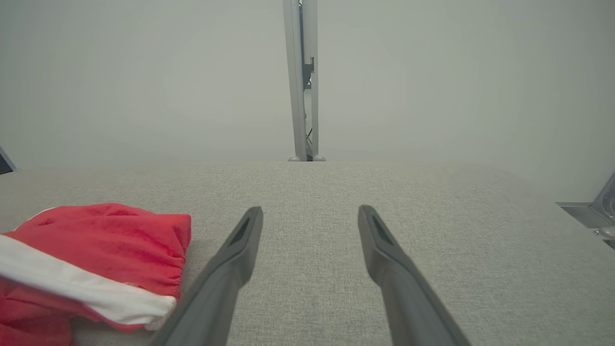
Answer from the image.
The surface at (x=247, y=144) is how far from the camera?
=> The camera is 27.9 in from the surface at (x=247, y=144).
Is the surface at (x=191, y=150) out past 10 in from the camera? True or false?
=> true
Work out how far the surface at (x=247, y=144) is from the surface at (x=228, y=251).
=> approx 26.2 in
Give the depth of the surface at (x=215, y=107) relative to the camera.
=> The camera is 25.6 in from the surface at (x=215, y=107).
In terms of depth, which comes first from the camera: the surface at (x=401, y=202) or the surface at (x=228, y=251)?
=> the surface at (x=228, y=251)
